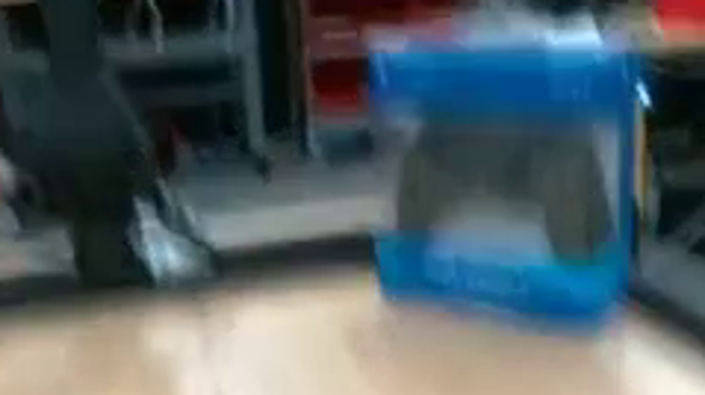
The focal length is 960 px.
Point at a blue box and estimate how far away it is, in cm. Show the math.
Pixel: (508, 98)
Opposite edges: (399, 175), (635, 175)
Apparent size = 635 - 399 = 236 px
Real size ≈ 15.2 cm
Distance = focal length × real size / apparent size = 960 × 15.2 / 236 = 61.8 cm
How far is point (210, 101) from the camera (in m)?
3.209
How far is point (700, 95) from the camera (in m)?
3.127
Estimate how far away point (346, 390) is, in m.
0.577
